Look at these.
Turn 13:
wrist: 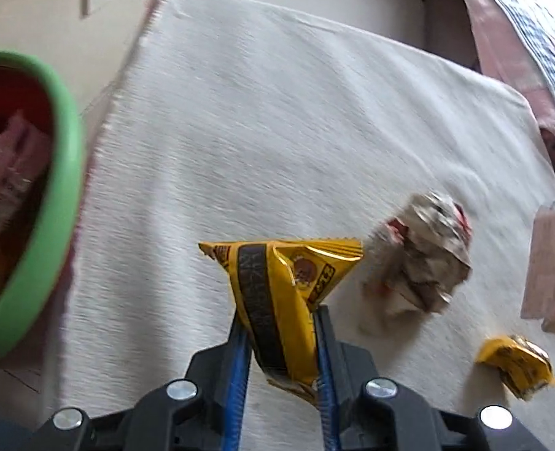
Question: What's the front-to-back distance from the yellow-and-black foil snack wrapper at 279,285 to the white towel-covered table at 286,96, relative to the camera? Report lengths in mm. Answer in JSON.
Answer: {"answer_mm": 212}

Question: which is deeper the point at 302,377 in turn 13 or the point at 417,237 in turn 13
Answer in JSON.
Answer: {"answer": "point at 417,237 in turn 13"}

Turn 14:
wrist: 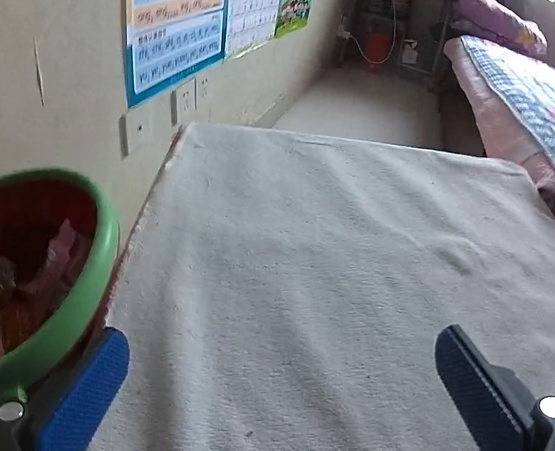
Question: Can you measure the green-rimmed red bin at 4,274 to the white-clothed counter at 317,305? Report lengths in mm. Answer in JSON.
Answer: {"answer_mm": 361}

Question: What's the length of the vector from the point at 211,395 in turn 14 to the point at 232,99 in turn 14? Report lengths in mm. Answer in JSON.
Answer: {"answer_mm": 986}

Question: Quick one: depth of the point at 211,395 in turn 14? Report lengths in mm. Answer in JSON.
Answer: {"answer_mm": 229}

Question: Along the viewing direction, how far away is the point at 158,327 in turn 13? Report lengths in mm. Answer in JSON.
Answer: {"answer_mm": 199}

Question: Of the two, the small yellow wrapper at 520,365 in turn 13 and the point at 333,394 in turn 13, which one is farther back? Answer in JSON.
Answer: {"answer": "small yellow wrapper at 520,365 in turn 13"}

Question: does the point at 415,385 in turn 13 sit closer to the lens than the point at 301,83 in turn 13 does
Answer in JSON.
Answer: {"answer": true}

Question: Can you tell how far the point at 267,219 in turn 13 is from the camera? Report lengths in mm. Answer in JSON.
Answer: {"answer_mm": 254}

